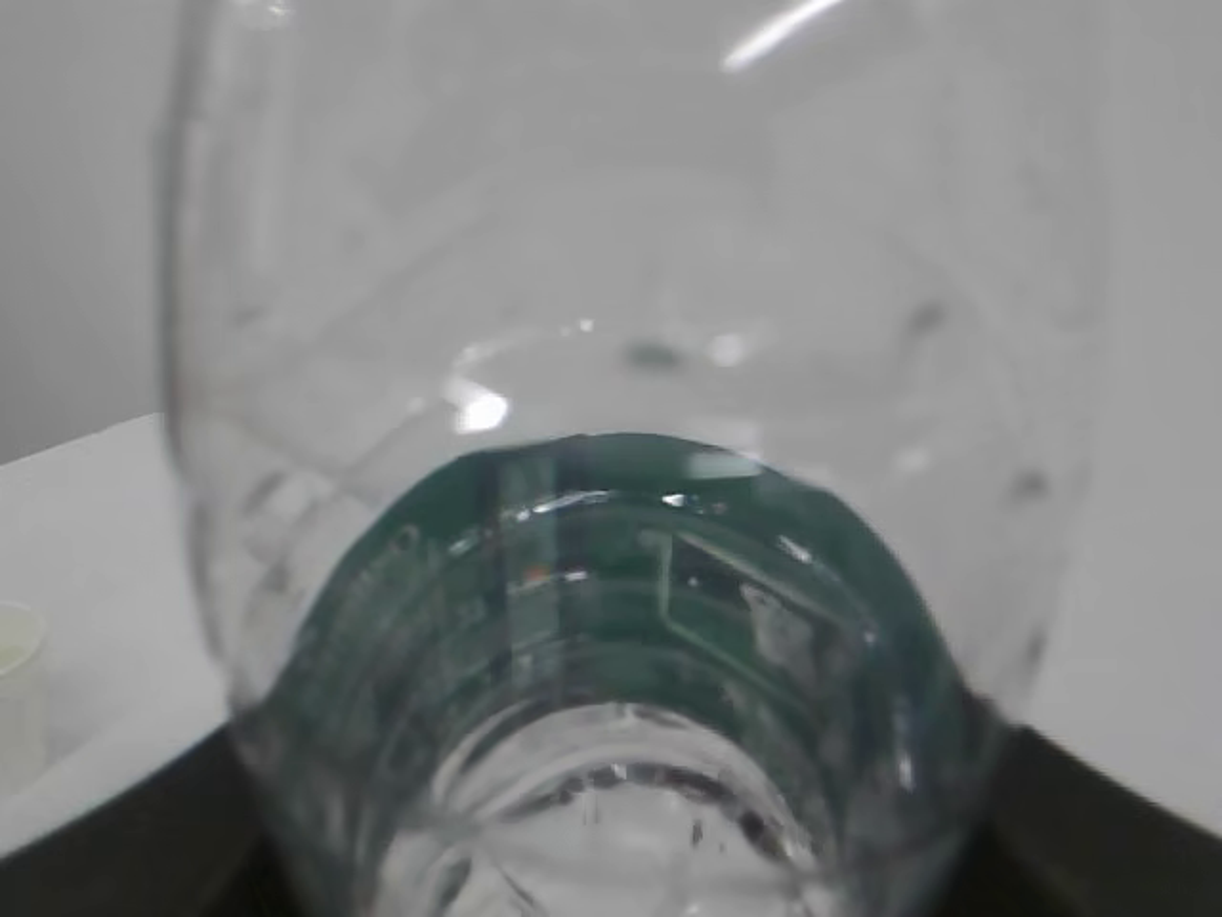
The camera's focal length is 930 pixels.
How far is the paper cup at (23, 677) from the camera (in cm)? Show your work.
Physical size ≈ 9.7 cm
Opposite edges: (23, 606), (23, 786)
Size in the image = 786 − 606 = 180 px
Depth = focal length × physical size / size in the image = 930 × 9.7 / 180 = 50.1 cm
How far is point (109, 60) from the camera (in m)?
0.67
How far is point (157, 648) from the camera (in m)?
0.62
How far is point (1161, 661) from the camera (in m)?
0.45
